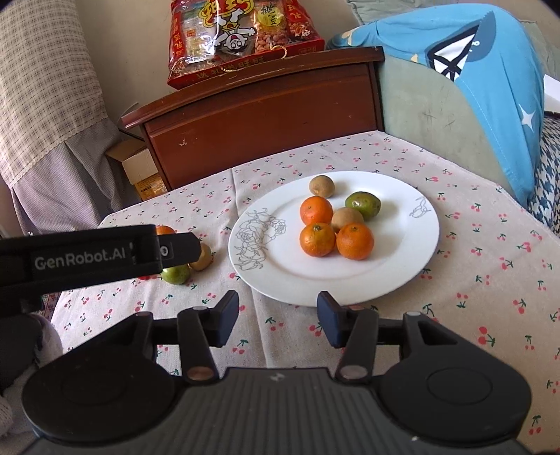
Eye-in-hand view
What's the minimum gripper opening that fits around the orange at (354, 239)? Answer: Something like 31 millimeters.
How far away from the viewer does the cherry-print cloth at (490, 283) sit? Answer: Around 150 millimeters.
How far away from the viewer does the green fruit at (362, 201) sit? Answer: The green fruit at (362, 201) sits about 234 millimeters away.
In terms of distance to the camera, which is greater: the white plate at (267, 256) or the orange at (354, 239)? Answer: The white plate is more distant.
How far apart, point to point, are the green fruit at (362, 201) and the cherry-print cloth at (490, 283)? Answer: I get 139 millimeters.
